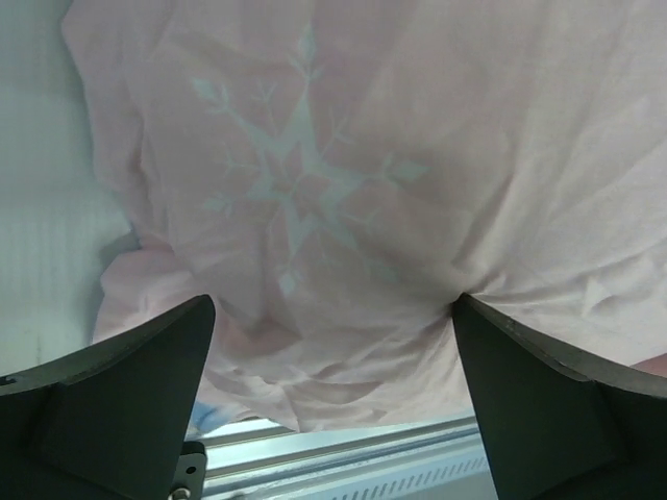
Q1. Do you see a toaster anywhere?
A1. No

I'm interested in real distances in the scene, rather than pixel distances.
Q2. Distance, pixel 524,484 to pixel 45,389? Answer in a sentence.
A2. Going straight from pixel 524,484 to pixel 45,389 covers 10.1 cm.

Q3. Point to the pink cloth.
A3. 366,156

